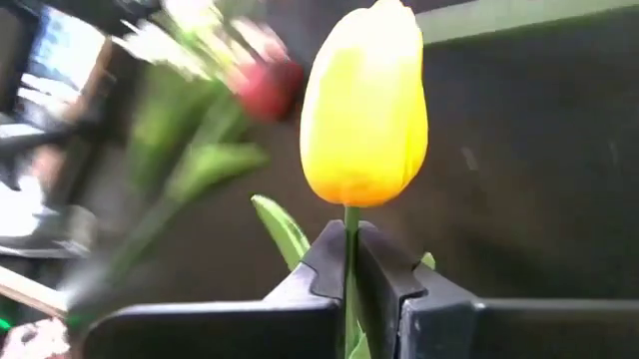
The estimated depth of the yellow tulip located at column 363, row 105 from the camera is 74mm.
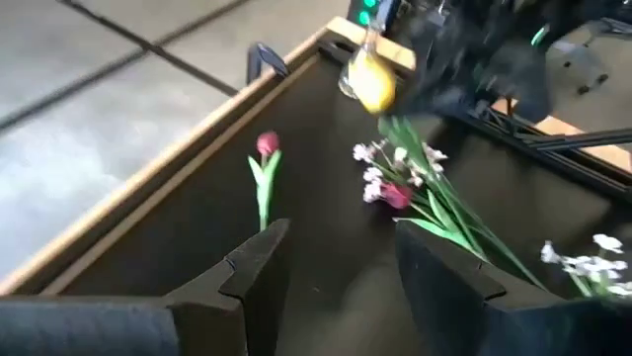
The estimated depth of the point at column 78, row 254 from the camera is 384mm.
